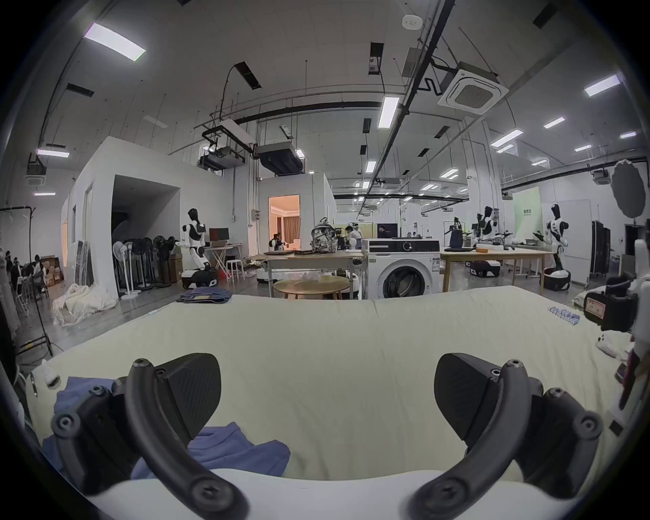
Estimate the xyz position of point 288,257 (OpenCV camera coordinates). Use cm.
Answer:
(-29.9, -2.6, 154.2)

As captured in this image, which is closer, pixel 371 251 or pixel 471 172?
pixel 371 251

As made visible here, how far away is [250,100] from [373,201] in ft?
20.751

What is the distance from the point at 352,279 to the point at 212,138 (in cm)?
567.0

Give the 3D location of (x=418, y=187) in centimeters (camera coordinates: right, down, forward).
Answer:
(437.6, -344.0, 796.3)

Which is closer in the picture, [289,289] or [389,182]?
[289,289]

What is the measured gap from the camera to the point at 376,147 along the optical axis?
7.780m

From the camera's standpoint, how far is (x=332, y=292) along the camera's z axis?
5.304 feet

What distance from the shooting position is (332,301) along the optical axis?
37.55 inches

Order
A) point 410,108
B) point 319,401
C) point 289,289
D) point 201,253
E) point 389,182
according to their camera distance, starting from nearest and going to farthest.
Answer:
point 319,401
point 289,289
point 201,253
point 410,108
point 389,182

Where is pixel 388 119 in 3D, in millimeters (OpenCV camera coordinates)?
(1378, -3093, 3352)

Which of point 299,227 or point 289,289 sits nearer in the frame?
point 289,289

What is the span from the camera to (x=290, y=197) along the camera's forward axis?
6571mm

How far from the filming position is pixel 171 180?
3.483m

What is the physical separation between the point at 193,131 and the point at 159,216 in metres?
2.997

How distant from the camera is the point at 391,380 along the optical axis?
36.0 centimetres

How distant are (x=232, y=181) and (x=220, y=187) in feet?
1.663

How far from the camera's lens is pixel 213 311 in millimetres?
731

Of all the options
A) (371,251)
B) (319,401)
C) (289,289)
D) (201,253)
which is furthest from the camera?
(201,253)

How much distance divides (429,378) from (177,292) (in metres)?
4.039

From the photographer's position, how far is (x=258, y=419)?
254mm

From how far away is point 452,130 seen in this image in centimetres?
548.2

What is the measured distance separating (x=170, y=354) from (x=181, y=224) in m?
4.917
